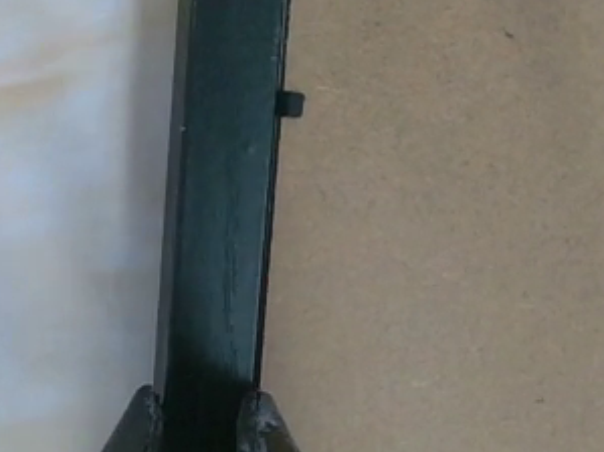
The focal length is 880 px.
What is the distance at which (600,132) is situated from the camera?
0.578 feet

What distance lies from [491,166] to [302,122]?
0.124 feet

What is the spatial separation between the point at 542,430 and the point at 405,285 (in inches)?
1.67

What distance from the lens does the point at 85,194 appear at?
0.149 metres

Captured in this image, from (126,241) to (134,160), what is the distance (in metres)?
0.014

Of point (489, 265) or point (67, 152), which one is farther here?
point (489, 265)

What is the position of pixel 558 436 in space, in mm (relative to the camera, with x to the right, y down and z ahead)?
(51, 43, 178)

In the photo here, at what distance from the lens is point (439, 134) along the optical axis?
0.167 metres

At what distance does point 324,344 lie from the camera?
0.163 meters

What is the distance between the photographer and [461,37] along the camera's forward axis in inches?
6.57

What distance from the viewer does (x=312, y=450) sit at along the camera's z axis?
6.41 inches

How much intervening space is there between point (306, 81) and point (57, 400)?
72mm

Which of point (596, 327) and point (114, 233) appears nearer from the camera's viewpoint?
point (114, 233)

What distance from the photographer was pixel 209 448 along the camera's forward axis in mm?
130

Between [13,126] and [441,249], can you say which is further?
[441,249]

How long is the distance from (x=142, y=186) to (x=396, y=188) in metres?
0.047

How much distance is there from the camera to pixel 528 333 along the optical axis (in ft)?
0.573

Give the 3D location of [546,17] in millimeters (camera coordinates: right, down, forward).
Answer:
(45, -38, 172)

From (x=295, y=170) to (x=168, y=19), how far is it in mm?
35

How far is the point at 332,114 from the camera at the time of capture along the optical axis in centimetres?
16.1

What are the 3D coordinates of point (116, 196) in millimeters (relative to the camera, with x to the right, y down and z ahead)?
(-33, -5, 150)
